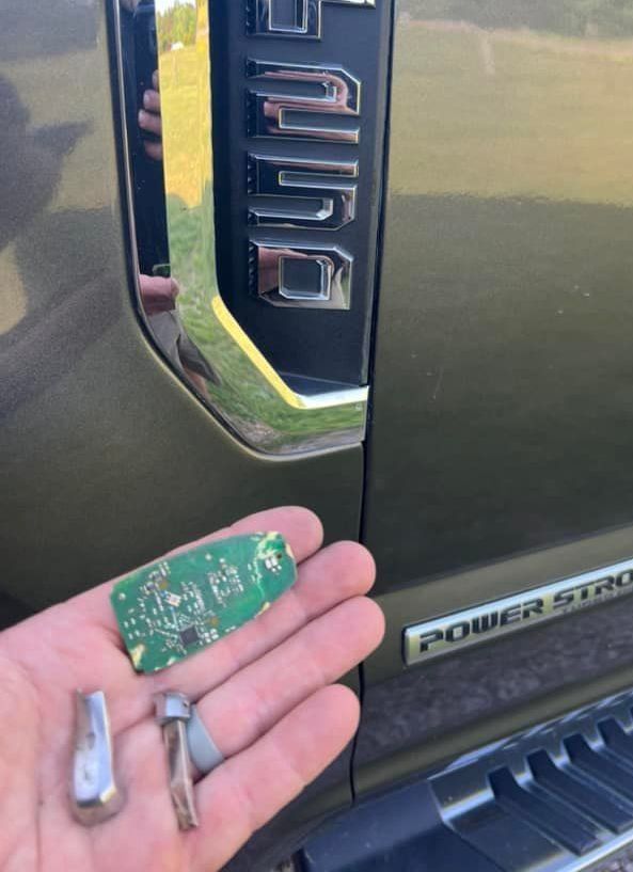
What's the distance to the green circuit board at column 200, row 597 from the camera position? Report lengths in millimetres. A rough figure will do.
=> 404
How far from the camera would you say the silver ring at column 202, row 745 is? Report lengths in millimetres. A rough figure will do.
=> 386
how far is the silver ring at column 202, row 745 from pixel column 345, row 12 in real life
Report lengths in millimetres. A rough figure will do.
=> 218
